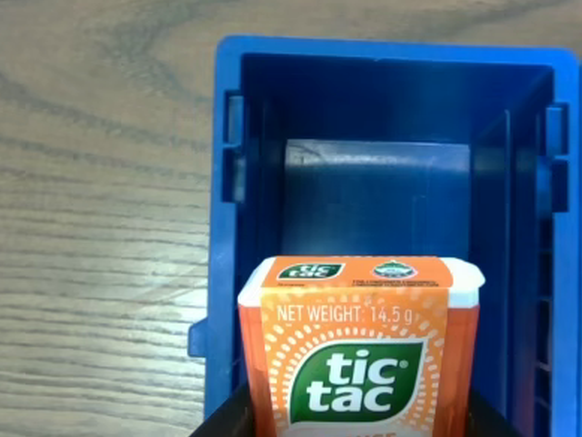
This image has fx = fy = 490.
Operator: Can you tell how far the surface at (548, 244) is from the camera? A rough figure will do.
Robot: Somewhere near 13 cm.
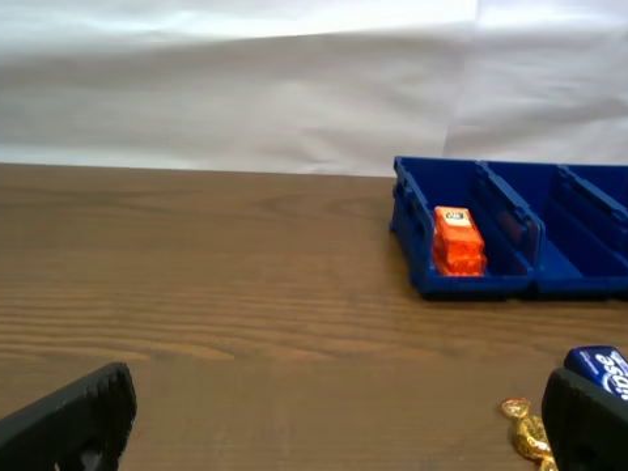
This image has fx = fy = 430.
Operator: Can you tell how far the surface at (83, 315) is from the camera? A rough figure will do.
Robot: Somewhere near 36 cm.
